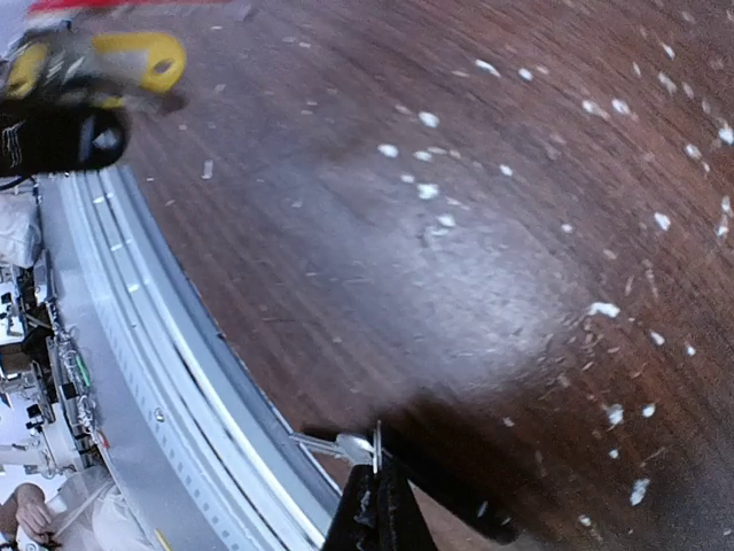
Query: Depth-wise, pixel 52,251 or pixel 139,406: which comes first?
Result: Pixel 139,406.
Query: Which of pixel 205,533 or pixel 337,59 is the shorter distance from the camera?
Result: Pixel 337,59.
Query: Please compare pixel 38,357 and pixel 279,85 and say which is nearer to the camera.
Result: Pixel 279,85.
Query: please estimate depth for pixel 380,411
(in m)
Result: 0.109 m.
